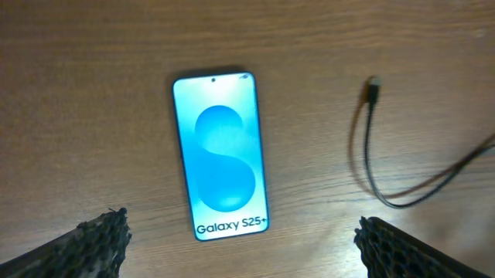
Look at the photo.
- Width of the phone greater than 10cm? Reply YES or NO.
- NO
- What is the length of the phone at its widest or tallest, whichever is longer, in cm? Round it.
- 16cm
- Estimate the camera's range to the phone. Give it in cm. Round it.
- 23cm
